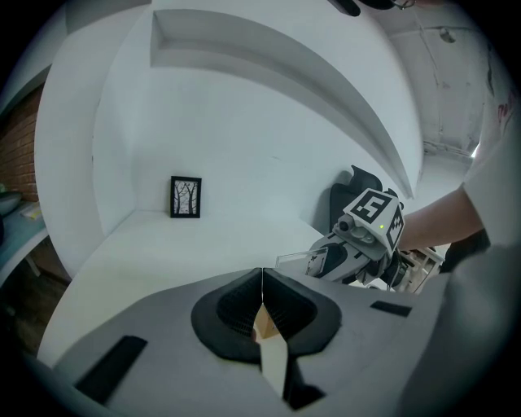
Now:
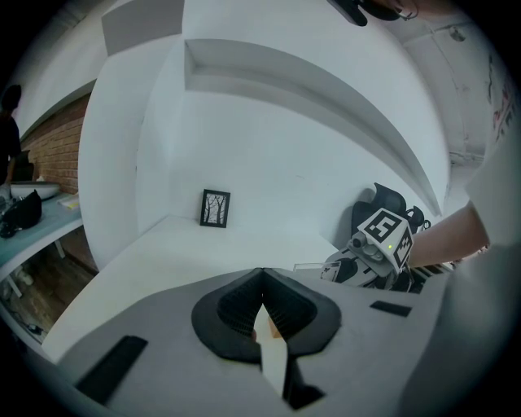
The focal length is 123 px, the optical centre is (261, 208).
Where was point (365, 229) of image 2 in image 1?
[351, 210]
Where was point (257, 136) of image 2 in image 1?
[230, 114]
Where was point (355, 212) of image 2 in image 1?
[333, 194]
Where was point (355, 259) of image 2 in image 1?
[343, 243]
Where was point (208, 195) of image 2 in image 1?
[177, 183]
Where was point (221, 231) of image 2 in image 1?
[194, 223]
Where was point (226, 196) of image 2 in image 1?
[197, 182]
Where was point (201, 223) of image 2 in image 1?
[172, 215]
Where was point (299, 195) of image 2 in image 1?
[276, 178]
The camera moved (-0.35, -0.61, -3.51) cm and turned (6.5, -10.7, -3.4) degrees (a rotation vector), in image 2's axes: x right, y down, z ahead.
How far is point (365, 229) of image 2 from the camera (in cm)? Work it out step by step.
Match in image 1: (351, 210)
Lens distortion: too large to triangulate
Estimated depth: about 18.5 cm
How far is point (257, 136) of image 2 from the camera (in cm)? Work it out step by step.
Match in image 1: (230, 114)
Lens distortion: too large to triangulate
Estimated depth: about 47.0 cm
